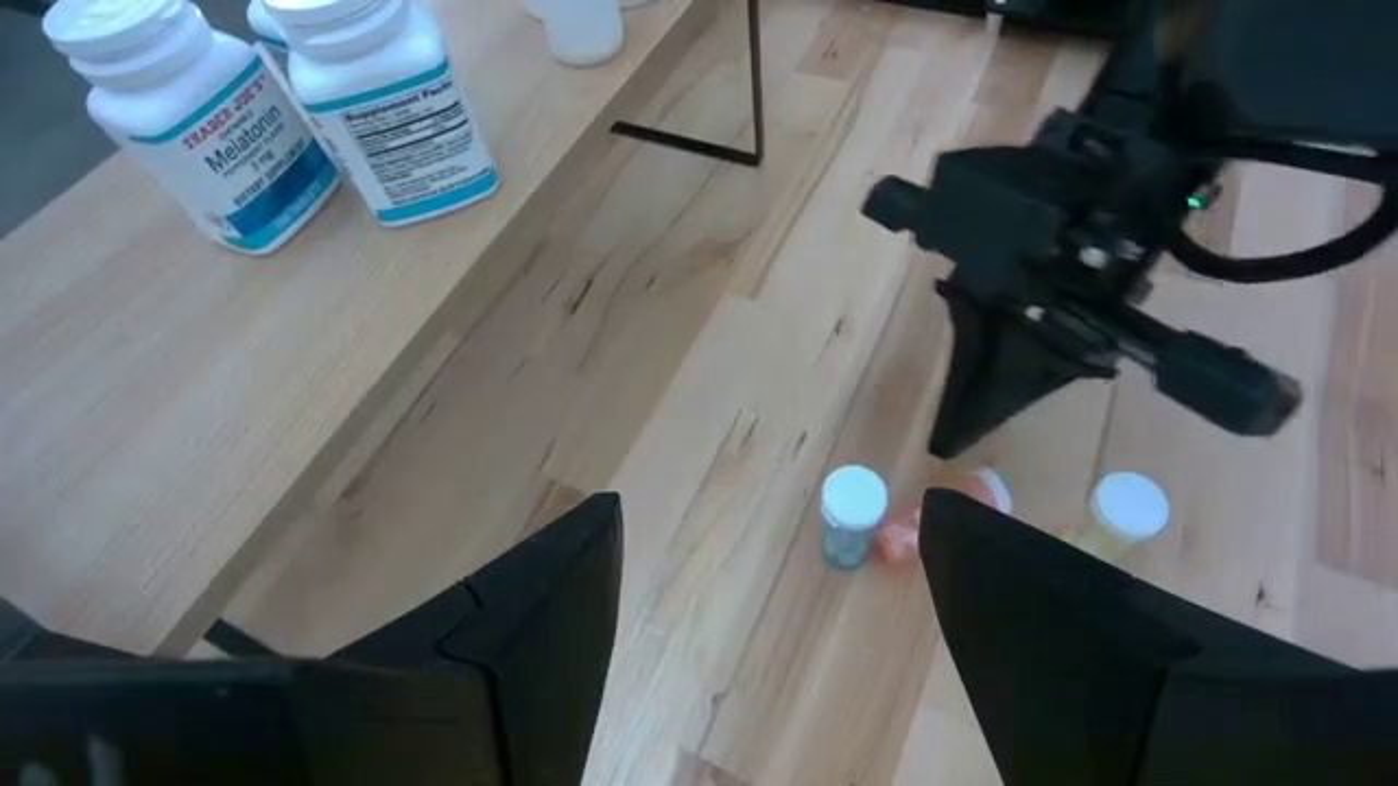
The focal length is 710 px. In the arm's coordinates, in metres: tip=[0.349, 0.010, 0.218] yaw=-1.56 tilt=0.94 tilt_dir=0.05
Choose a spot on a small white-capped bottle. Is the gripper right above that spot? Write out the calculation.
Small white-capped bottle: at (381, 94)
Where the gripper would land: (765, 746)
Error right in the picture ≈ -0.115 m
Error up in the picture ≈ 0.162 m
Picture right, in the arm's axes = (cos(yaw), sin(yaw)) = (cos(-1.56), sin(-1.56)) = (0.011, -1.000)
Picture up, in the arm's axes = (-sin(yaw), cos(yaw)) = (1.000, 0.011)
Move = error right × picture right + error up × picture up = -0.115 × (0.011, -1.000) + 0.162 × (1.000, 0.011) = (0.161, 0.117) m
New position = tip + move = (0.349, 0.010) + (0.161, 0.117) = (0.510, 0.127) m
Distance to move = √(0.161² + 0.117²) = 0.199 m
Lined up (within 0.02 m)? 0.199 ≥ 0.02, so no
